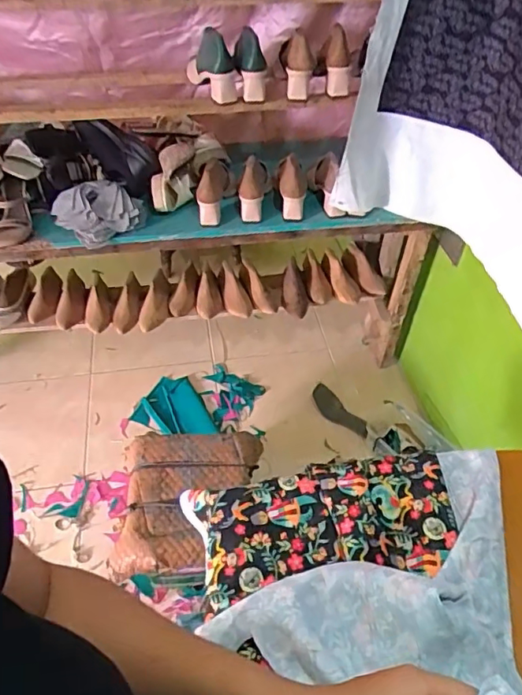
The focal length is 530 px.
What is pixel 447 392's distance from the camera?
158.5 centimetres

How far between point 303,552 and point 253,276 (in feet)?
3.51

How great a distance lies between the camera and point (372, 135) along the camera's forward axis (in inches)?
50.15

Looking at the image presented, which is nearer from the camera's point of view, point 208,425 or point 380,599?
point 380,599

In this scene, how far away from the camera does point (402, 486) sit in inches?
27.07

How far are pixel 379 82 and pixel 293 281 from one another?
66.6 cm

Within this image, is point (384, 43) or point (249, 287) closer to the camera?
point (384, 43)

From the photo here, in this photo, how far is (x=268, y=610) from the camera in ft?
1.78

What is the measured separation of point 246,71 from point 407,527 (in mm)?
947

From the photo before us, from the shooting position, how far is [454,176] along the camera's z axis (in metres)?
1.32

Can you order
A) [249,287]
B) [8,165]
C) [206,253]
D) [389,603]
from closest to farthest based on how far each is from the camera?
[389,603] → [8,165] → [249,287] → [206,253]

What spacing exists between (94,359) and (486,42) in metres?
1.44

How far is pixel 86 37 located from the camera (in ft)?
4.19

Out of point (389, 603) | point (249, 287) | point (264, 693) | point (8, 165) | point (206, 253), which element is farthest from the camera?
point (206, 253)

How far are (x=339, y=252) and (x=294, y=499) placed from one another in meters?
1.32

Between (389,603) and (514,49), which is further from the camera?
(514,49)

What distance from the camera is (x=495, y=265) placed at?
1.26 metres

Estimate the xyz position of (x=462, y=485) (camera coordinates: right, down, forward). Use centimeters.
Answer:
(26.5, 18.1, 70.1)

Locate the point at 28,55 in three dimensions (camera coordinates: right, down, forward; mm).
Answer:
(-579, -728, 1327)

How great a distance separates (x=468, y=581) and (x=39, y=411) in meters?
1.45

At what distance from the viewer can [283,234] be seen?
133.0cm

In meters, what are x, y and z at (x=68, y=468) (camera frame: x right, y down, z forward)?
(-0.549, 0.346, 1.522)

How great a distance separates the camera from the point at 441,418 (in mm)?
1591
